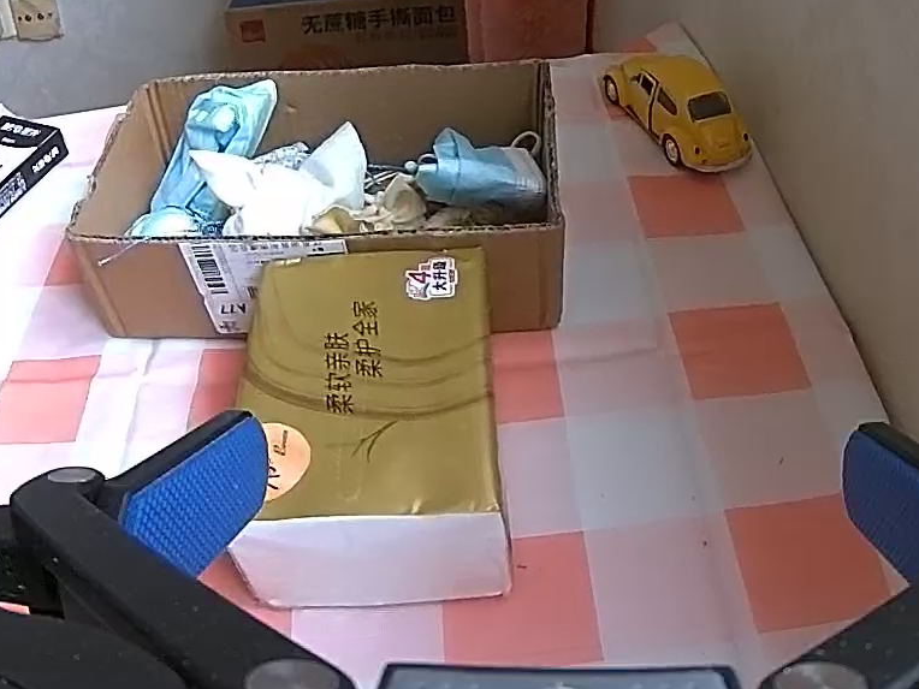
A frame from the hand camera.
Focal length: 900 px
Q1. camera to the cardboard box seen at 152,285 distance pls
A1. 38.0 centimetres.

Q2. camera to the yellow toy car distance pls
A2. 51.3 centimetres.

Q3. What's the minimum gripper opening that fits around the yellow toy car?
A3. 5.2 centimetres.

